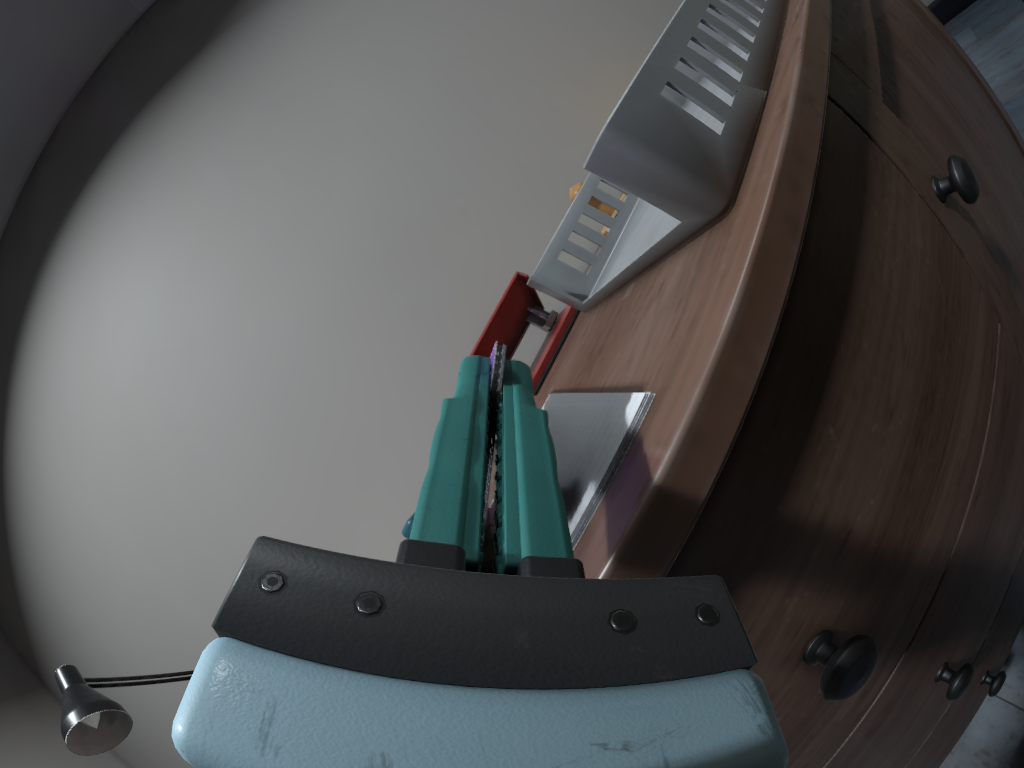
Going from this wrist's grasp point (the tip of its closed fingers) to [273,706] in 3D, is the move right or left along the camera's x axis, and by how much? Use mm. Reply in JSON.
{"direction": "left", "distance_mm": 21}

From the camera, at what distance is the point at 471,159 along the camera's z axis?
0.641m

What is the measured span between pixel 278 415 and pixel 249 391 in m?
0.069

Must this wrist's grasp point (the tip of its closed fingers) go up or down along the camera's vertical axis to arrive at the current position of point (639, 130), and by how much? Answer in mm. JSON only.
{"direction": "up", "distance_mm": 102}

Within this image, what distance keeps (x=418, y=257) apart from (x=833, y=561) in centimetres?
63.6

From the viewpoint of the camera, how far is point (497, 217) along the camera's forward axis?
0.642 m

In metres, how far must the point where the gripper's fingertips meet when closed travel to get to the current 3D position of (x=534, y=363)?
0.350

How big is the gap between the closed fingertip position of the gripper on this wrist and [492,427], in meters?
0.031

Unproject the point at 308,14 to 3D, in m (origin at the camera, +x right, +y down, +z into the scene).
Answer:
(-0.469, -0.852, 0.617)

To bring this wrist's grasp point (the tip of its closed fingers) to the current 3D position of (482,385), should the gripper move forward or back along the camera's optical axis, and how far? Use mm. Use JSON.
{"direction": "back", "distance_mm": 27}

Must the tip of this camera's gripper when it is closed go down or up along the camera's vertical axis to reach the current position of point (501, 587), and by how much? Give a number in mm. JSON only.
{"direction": "down", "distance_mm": 33}

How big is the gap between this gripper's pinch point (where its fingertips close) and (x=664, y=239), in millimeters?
117

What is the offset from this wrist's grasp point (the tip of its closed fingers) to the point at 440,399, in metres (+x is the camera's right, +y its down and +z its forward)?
(-0.101, 0.026, 0.460)

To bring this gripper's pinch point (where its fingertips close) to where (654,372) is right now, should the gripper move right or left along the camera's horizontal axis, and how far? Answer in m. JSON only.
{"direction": "right", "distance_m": 0.064}

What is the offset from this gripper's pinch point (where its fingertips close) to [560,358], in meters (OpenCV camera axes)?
(0.056, -0.023, 0.250)

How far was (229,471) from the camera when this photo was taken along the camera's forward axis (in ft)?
1.944

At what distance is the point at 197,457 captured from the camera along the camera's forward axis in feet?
1.925

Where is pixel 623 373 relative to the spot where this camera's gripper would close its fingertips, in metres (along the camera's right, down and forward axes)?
(0.061, -0.002, 0.030)

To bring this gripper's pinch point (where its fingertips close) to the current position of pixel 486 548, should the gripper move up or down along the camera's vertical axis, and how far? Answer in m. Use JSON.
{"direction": "down", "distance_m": 0.090}

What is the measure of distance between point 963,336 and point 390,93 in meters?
0.868
